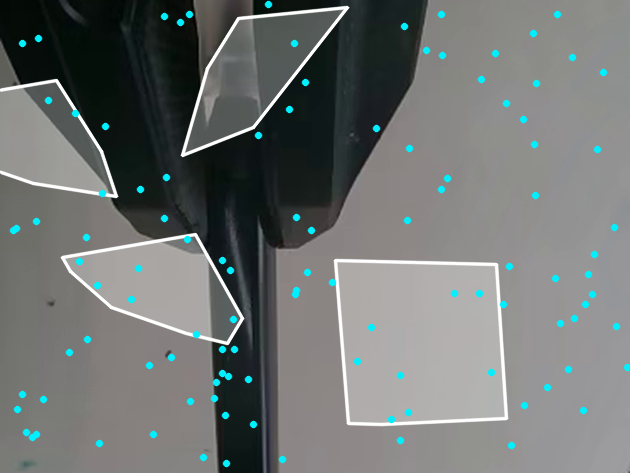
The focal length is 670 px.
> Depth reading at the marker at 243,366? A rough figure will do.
roughly 4 inches
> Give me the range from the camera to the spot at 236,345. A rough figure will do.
roughly 4 inches
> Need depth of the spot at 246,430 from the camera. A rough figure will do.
roughly 4 inches
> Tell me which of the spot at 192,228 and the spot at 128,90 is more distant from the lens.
the spot at 192,228
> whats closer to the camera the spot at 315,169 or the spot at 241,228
the spot at 315,169
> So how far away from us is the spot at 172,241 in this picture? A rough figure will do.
roughly 3 inches
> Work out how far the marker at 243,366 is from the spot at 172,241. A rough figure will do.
roughly 1 inch
